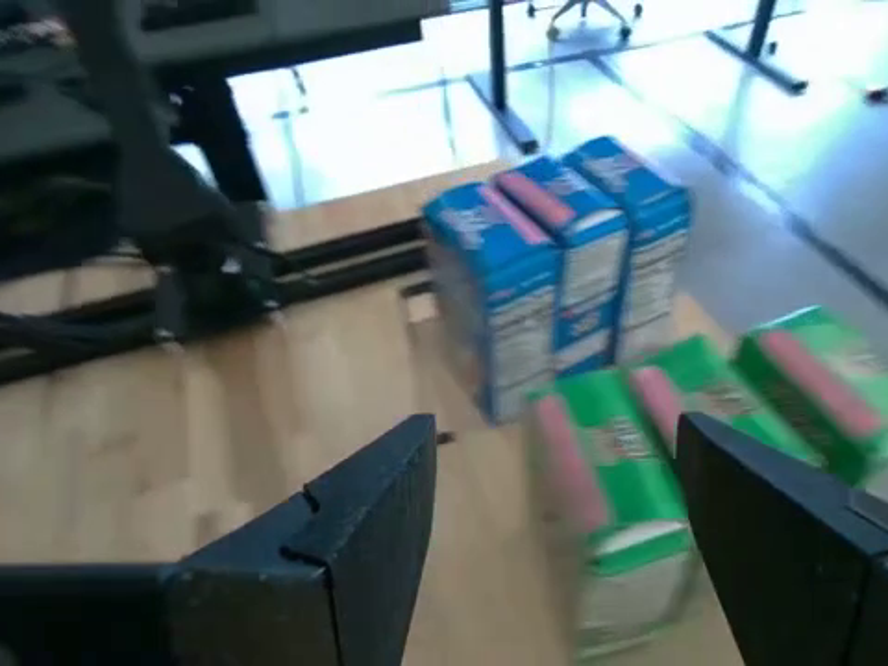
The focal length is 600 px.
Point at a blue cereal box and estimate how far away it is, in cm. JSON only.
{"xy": [489, 250], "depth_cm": 28.7}
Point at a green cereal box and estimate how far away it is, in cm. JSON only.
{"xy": [683, 380], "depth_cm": 23.0}
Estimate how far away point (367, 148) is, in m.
2.47
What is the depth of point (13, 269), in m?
0.72
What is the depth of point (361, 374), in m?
0.59
